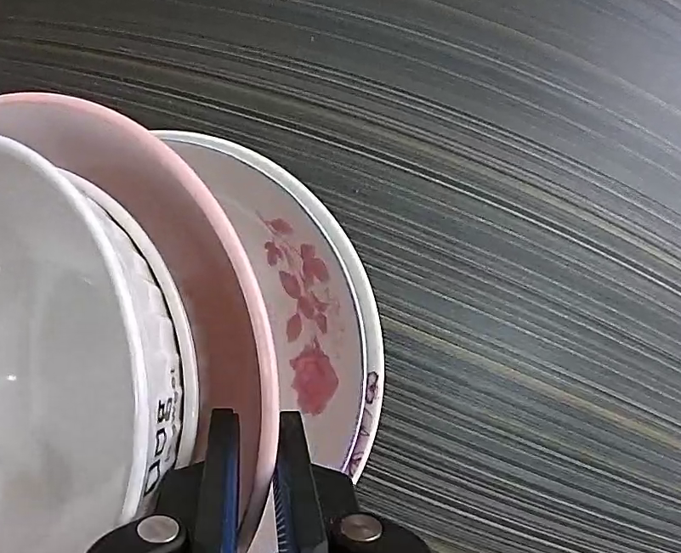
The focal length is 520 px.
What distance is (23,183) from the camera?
106 millimetres

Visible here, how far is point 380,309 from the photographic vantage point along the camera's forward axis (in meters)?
0.21

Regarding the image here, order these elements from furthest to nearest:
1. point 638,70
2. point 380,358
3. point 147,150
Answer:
point 638,70 > point 380,358 > point 147,150

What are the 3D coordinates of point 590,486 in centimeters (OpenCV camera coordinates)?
(11.1, 8.6, 19.4)

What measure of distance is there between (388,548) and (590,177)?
7.67 inches

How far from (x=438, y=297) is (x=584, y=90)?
125 mm

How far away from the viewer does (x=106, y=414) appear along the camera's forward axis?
13.1 centimetres

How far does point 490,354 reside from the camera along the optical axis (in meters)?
0.20

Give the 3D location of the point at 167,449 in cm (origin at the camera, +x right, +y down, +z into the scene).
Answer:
(-3.4, 3.5, 9.7)

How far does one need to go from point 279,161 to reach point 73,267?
0.11 metres

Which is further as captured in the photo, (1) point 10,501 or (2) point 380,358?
(2) point 380,358

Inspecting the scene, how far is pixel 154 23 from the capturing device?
23.6 centimetres

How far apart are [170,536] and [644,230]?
0.733 ft

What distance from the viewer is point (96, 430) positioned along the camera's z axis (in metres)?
0.13

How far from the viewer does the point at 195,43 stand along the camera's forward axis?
9.14 inches

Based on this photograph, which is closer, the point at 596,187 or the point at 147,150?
the point at 147,150

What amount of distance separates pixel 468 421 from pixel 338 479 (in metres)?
0.12

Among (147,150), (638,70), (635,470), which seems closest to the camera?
(147,150)

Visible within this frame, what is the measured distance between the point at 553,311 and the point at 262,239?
122 mm

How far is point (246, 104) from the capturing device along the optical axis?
0.739 feet

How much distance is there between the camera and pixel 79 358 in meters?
0.13

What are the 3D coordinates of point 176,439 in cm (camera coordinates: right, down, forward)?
(-3.3, 3.4, 10.2)

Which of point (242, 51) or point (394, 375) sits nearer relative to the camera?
point (394, 375)
